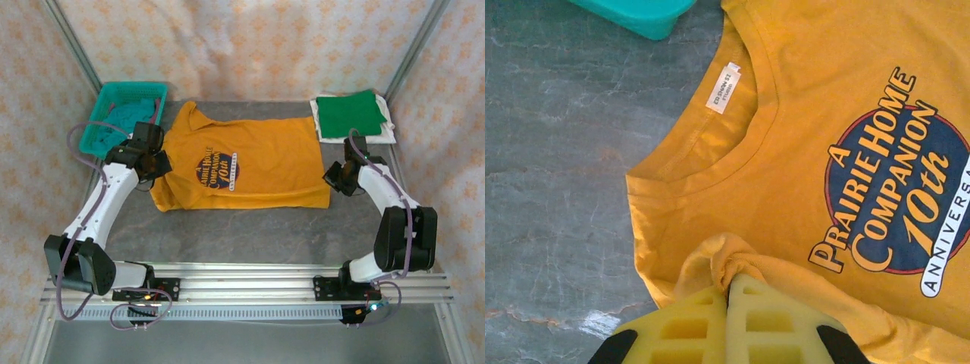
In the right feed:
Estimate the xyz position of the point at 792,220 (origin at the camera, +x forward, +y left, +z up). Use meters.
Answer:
(0.268, -0.062, -0.034)

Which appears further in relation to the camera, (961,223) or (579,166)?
(961,223)

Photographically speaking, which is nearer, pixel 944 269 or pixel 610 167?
pixel 610 167

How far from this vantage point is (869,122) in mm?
281

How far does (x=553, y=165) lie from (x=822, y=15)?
281 millimetres

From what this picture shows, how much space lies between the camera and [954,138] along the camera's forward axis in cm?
28.9

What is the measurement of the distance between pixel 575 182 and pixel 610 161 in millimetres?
34

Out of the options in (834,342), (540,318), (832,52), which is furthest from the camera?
(832,52)

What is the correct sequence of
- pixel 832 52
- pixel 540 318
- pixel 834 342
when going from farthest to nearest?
1. pixel 832 52
2. pixel 540 318
3. pixel 834 342

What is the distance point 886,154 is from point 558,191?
299 mm

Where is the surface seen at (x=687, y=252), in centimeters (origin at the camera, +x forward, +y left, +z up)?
(25.7, 3.1, -6.0)

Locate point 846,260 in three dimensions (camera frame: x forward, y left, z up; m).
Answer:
(0.272, -0.113, -0.071)

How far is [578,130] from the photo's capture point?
0.842ft

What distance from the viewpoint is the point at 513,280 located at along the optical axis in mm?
248

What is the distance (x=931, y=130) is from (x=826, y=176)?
0.386 feet

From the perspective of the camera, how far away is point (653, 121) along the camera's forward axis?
0.263m

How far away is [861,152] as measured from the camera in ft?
0.915

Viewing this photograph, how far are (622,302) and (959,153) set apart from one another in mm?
346

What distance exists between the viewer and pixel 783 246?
266 millimetres

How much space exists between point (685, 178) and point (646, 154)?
40mm

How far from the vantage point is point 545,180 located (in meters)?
0.253

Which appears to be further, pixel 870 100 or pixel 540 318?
pixel 870 100

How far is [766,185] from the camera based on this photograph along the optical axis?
0.877ft
